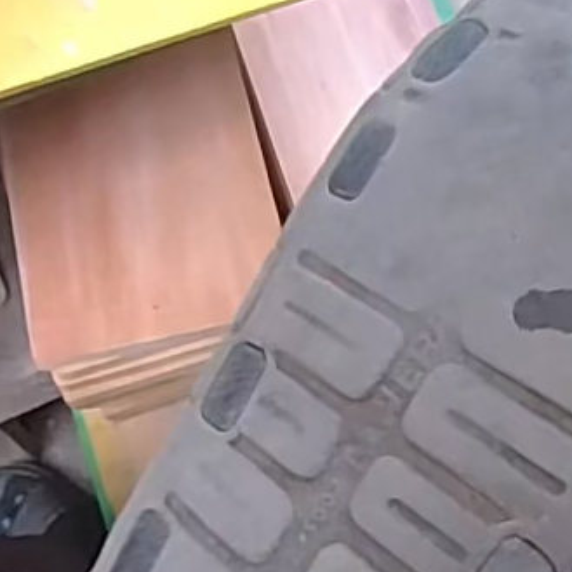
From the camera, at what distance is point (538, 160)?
0.19m

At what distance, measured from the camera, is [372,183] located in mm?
209

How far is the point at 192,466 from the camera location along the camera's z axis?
0.672ft

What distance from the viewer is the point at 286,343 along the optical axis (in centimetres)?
20.4

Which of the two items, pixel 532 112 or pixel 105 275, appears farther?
pixel 105 275

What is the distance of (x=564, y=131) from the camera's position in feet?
0.61

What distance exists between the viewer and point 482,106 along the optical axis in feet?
0.66

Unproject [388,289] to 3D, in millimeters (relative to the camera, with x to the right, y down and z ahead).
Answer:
(20, 1, 194)

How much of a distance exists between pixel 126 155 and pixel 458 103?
1.372 ft

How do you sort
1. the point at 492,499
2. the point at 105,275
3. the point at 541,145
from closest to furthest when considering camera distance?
the point at 492,499 → the point at 541,145 → the point at 105,275

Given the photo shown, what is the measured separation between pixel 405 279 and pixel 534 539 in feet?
0.18

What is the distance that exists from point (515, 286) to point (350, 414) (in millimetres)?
40

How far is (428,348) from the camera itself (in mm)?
184

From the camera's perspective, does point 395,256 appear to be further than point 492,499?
Yes

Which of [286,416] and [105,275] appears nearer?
[286,416]

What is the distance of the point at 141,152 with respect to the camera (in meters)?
0.60

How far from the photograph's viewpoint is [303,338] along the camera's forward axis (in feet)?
0.66

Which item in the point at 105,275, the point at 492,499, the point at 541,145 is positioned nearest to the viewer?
the point at 492,499

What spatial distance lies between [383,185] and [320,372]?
0.04 metres

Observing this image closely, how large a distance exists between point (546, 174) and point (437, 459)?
58 mm

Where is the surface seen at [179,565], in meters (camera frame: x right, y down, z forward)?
(-0.021, 0.055, 0.199)

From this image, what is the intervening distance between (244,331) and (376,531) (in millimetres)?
55

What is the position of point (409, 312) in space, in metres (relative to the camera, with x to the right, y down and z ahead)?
(0.024, 0.005, 0.189)
